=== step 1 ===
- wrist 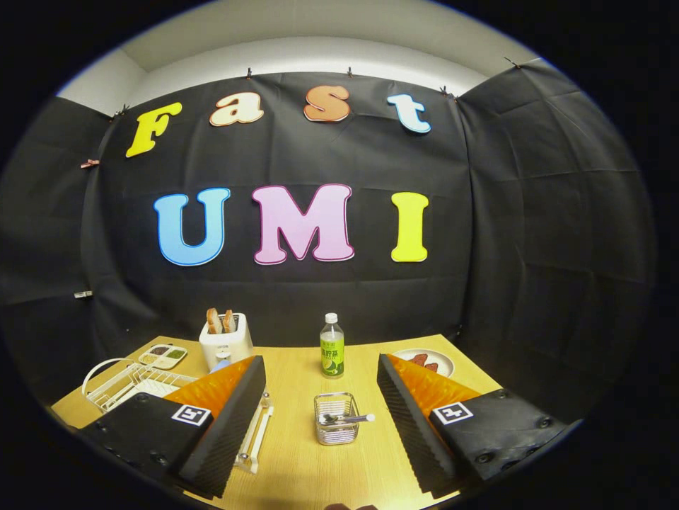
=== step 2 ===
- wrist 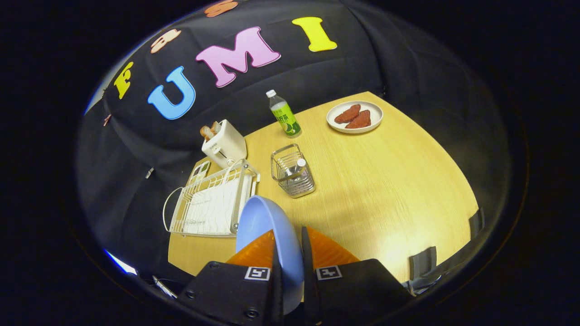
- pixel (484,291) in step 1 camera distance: 84 centimeters
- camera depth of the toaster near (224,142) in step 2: 48 centimeters
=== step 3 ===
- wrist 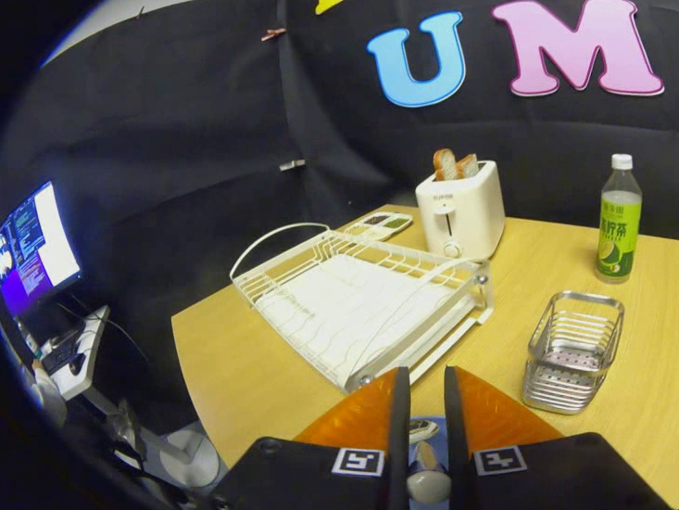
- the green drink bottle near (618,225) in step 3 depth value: 26 centimeters
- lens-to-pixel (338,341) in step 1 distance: 51 centimeters
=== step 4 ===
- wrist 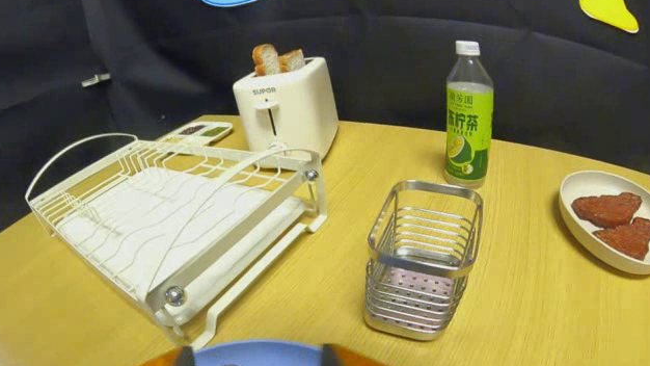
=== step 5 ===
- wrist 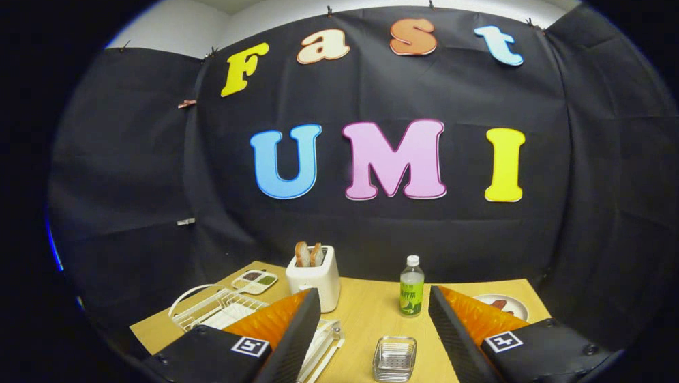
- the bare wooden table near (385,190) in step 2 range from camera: 26 centimeters
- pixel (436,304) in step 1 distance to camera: 88 centimeters
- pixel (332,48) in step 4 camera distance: 67 centimeters
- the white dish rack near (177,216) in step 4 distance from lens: 43 centimeters
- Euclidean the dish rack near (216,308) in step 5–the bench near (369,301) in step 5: 50 centimeters
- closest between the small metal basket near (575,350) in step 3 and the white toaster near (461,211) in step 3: the small metal basket
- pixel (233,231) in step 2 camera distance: 29 centimeters
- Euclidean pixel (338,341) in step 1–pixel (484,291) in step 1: 71 centimeters
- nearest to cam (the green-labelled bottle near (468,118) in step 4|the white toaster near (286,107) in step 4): the green-labelled bottle
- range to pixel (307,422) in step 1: 35 centimeters
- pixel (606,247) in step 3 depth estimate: 29 centimeters
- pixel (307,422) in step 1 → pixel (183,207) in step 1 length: 84 centimeters
